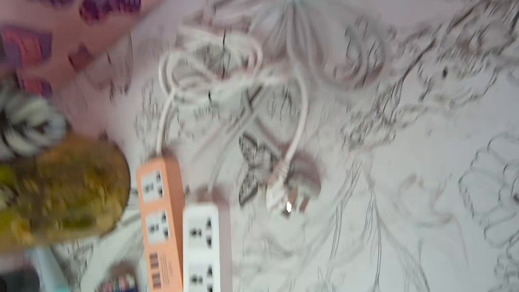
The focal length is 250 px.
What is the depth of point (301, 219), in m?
0.288
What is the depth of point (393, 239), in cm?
25.5
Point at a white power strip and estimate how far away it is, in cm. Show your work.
Pixel: (207, 250)
Edges: (183, 282), (231, 281)
Size in the image = √((231 − 183)² + (282 − 281)²) = 48 px
Actual size ≈ 5.6 cm
Depth = focal length × actual size ÷ size in the image = 250 × 5.6 ÷ 48 = 29.2 cm
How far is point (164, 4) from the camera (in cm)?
40.2
